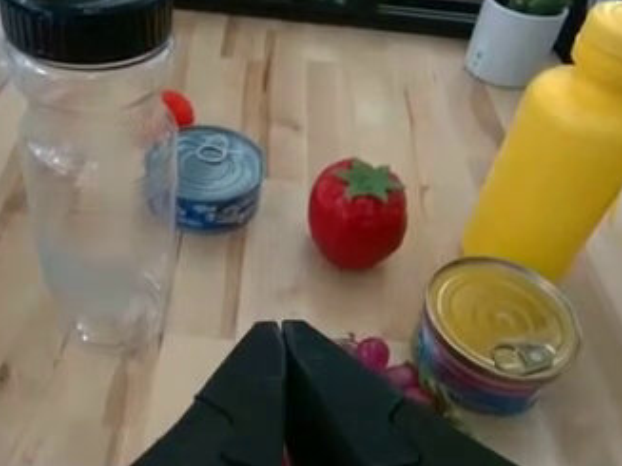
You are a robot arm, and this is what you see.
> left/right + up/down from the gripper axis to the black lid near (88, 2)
Left 2.3 in; up 2.3 in.
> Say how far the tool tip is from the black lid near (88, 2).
6.3 in.
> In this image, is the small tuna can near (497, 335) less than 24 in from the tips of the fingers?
Yes.
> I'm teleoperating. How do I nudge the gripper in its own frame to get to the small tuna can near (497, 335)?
Right 5.4 in; down 4.3 in; forward 7.9 in.
